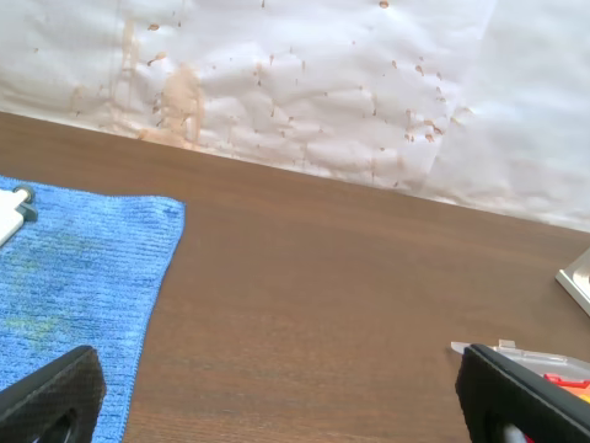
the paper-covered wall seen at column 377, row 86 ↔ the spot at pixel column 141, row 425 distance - 51 cm
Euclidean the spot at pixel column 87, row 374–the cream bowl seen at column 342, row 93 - cream bowl not visible
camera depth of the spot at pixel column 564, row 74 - 58 cm
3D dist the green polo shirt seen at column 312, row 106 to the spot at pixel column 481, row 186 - not visible
